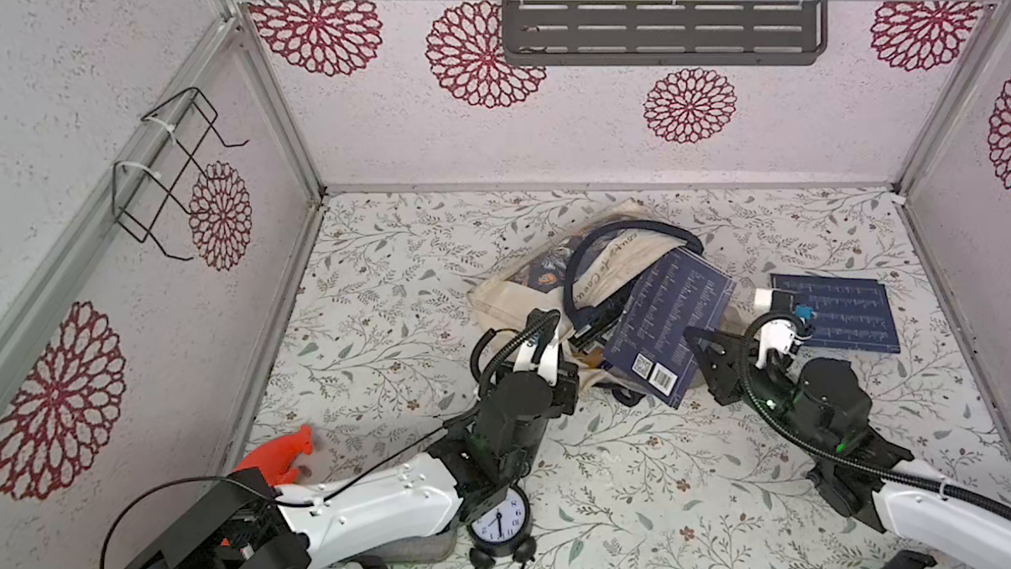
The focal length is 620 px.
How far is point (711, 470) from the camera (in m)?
0.884
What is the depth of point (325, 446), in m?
0.908
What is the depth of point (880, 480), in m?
0.597
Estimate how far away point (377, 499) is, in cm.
53.0
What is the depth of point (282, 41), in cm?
103.0
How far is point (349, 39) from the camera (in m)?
1.028
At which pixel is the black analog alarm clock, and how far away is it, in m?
(499, 540), 0.801 m
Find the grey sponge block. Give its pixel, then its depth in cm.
(422, 550), 78.3 cm
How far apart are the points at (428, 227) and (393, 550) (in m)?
0.572
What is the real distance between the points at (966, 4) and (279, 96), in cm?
115.1
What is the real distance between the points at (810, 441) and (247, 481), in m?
0.531
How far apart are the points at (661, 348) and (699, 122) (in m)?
0.533
